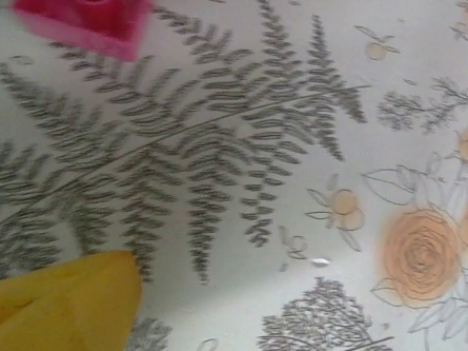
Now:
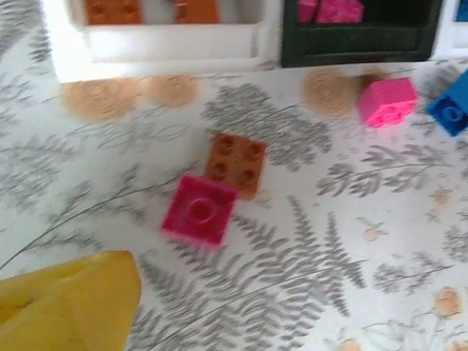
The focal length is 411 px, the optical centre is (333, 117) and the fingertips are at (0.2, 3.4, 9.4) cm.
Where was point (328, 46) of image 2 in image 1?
out of view
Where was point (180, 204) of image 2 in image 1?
out of view
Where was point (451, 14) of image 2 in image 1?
out of view
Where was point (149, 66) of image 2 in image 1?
out of view
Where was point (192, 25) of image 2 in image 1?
out of view
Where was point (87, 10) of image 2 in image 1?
out of view
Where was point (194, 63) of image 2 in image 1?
out of view
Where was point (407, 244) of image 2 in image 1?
[425, 67]
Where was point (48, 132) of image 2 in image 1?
out of view
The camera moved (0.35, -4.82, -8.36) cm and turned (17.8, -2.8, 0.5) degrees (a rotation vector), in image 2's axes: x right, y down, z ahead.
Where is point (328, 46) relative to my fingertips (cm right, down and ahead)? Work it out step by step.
In image 1: out of view, so can't triangulate
Depth by eye ≈ 27.0 cm
Right of the camera = (x - centre x) × depth / focal length = (328 - 333) × 27.0 / 411 = -0.3 cm
Down from the camera = (y - centre y) × depth / focal length = (46 - 117) × 27.0 / 411 = -4.7 cm
From the fingertips = (right, down, depth) - fingertips = (-0.3, -4.7, 27.0) - (0.2, 3.4, 9.4) = (-0.5, -8.1, 17.6) cm
Between the fingers? no
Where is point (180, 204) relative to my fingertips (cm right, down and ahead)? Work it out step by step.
In image 1: out of view, so can't triangulate
Depth by eye ≈ 21.3 cm
Right of the camera = (x - centre x) × depth / focal length = (180 - 333) × 21.3 / 411 = -7.9 cm
Down from the camera = (y - centre y) × depth / focal length = (204 - 117) × 21.3 / 411 = 4.5 cm
From the fingertips = (right, down, depth) - fingertips = (-7.9, 4.5, 21.3) - (0.2, 3.4, 9.4) = (-8.1, 1.1, 11.9) cm
Between the fingers? no
